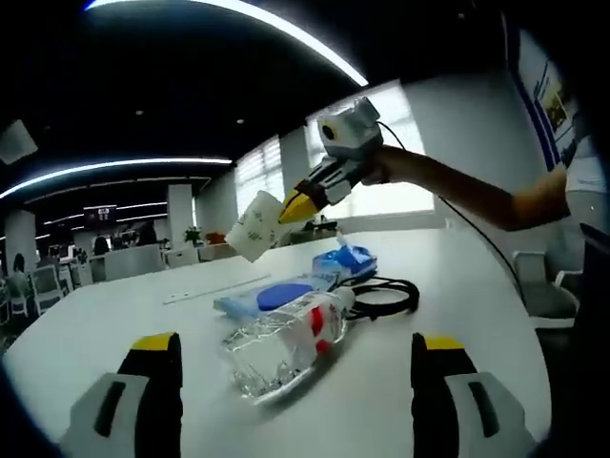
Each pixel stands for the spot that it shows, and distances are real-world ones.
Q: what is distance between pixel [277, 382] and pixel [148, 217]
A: Estimated: 643.8 cm.
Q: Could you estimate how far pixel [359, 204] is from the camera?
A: It's 263.5 cm away.
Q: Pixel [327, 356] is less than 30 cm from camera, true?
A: Yes.
